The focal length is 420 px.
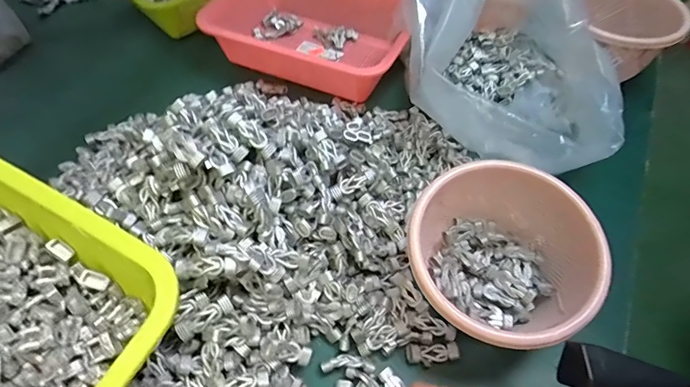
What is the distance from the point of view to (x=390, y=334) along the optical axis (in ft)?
1.192

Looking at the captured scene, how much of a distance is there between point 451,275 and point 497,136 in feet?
0.486

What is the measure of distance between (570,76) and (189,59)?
0.490 m

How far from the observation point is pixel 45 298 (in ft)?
0.907

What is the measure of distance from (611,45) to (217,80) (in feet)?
1.658

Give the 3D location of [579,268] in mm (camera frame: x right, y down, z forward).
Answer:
(202, 65, 366)

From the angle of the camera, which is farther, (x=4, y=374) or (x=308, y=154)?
(x=308, y=154)

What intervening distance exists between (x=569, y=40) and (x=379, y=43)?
25.1 cm

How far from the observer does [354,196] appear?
0.426m

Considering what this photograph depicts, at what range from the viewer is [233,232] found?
13.22 inches

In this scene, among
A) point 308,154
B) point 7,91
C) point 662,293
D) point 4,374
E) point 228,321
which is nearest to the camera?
point 4,374

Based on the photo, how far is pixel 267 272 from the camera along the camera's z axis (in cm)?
34.5

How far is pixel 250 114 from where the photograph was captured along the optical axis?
379 mm

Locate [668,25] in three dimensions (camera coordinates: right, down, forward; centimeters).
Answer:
(48.9, -25.4, 64.2)

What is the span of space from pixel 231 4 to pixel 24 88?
304mm

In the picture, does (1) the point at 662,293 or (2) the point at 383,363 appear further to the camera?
(1) the point at 662,293

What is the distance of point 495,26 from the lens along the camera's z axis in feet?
1.954

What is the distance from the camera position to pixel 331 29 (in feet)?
2.042

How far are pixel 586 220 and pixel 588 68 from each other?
7.85 inches

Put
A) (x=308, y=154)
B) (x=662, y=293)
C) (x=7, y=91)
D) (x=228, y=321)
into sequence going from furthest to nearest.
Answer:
(x=662, y=293), (x=7, y=91), (x=308, y=154), (x=228, y=321)

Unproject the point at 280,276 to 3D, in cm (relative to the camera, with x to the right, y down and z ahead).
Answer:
(-5.3, 6.9, 35.2)

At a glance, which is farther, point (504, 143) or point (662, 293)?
point (662, 293)

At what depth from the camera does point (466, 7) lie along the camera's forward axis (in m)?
0.450
